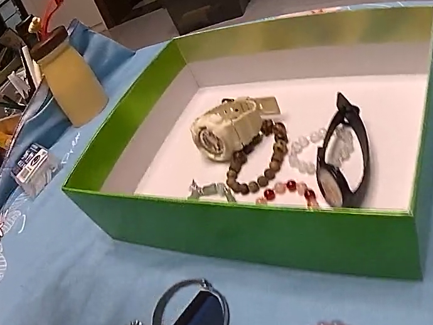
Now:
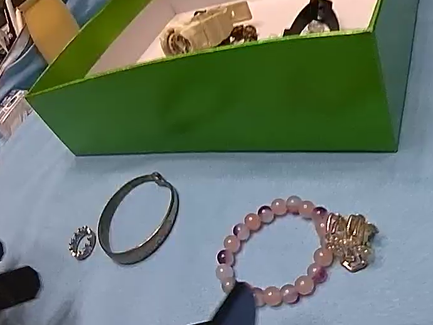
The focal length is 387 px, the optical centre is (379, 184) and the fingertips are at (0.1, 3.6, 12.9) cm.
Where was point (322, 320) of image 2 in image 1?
out of view
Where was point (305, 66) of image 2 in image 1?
[348, 229]
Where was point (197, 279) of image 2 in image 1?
out of view
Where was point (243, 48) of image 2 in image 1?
[289, 210]
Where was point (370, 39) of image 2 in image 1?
[410, 221]
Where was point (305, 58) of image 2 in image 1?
[348, 225]
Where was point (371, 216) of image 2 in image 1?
out of view
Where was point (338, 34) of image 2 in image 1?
[381, 210]
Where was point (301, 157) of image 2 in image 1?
[337, 279]
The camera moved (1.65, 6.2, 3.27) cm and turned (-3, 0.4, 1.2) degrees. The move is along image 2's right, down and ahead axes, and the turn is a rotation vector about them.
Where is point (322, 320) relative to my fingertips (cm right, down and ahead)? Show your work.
Same point in image 1: out of view, so can't triangulate
Depth ~ 15.0 cm
Right of the camera ~ -2.3 cm
Down from the camera ~ 5.6 cm
From the fingertips = (right, down, depth) - fingertips = (-2.3, 5.6, 15.0) - (0.1, 3.6, 12.9) = (-2.4, 2.0, 2.1) cm
Would closing now pinch that exact spot? no
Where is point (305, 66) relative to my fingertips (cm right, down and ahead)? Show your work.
Same point in image 1: (348, 229)
Lens distortion: small
Without the rotation = (348, 229) rotated by (3, -0.4, -1.2) degrees = (346, 209)
Shift in y = 209 - 66 = 143 px
Pixels from centre = 209 - 184 = 25 px
Depth = (focal length * move down - pixels from centre * move ahead) / shift = (387 * 6.2 - 25 * 3.27) / 143 = (2399.4 - 81.75) / 143 = 2317.65 / 143 = 16.2 cm
Right of the camera ~ -3.2 cm
Down from the camera ~ -5.1 cm
From the fingertips = (right, down, depth) - fingertips = (-3.2, -5.1, 16.2) - (0.1, 3.6, 12.9) = (-3.3, -8.7, 3.3) cm
Would closing now pinch that exact spot? no
